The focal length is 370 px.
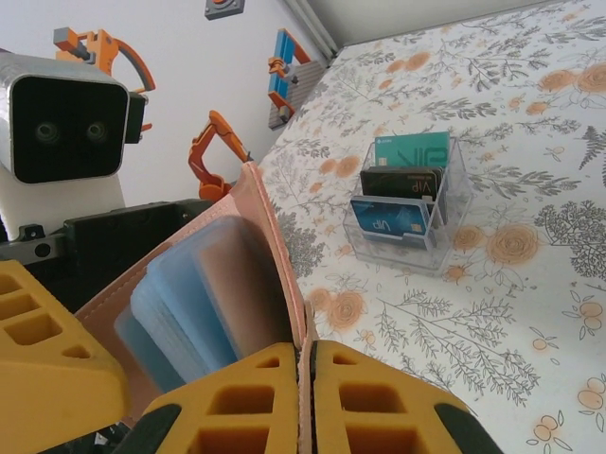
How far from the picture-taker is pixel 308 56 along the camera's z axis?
817mm

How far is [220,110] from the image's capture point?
28.73 inches

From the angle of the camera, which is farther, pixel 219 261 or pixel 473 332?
pixel 473 332

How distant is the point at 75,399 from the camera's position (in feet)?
0.31

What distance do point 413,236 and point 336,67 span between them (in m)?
0.51

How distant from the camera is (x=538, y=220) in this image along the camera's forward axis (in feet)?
1.05

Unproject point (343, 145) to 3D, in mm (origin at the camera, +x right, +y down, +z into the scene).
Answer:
(60, -124, 569)

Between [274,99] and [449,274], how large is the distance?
22.91 inches

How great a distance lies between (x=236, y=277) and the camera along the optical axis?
103 millimetres

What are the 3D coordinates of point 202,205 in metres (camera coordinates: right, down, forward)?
(-0.054, -0.011, 0.196)

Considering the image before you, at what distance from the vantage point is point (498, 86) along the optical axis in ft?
1.42

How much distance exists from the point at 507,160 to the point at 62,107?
14.89 inches

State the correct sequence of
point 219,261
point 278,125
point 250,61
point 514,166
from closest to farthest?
1. point 219,261
2. point 514,166
3. point 250,61
4. point 278,125

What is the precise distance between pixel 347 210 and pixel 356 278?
0.338 ft

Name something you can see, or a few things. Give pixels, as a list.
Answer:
- clear stand (443, 236)
- card holder (270, 236)

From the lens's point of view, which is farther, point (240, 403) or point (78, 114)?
point (78, 114)

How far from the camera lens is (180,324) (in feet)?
0.33

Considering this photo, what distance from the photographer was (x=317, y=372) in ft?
0.24
